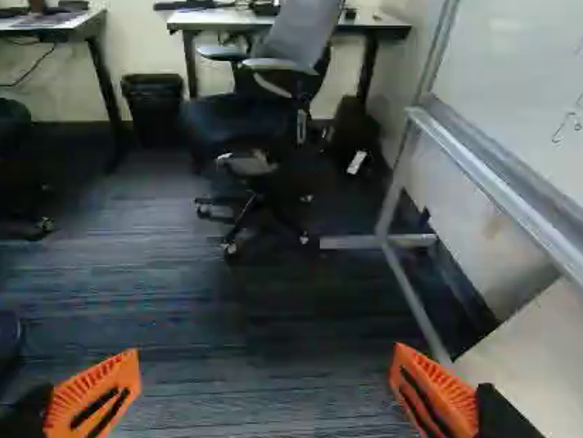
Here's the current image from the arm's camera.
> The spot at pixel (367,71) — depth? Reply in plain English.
Maybe 2.44m.
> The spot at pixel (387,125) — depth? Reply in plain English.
Maybe 2.22m.
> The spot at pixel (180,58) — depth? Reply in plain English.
Maybe 2.29m.
